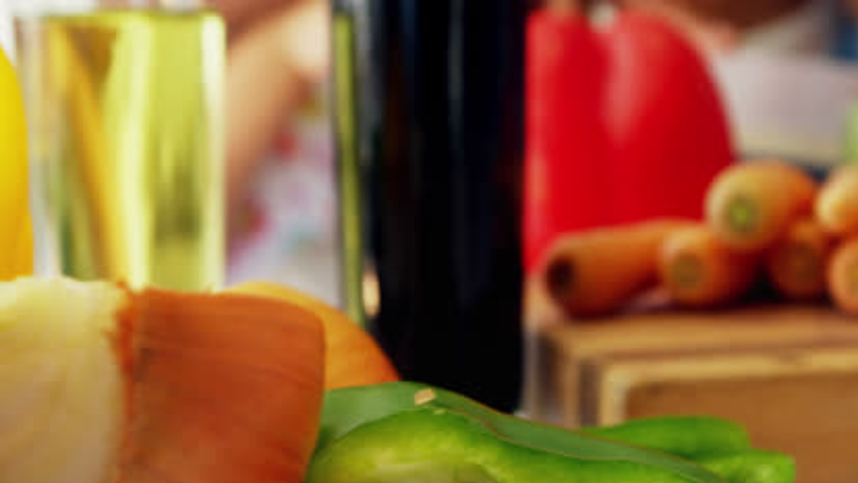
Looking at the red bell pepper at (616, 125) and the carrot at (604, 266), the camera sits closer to the carrot.
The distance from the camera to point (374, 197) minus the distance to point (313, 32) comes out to -37.1 cm.
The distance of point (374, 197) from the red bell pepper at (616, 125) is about 20.7 cm.
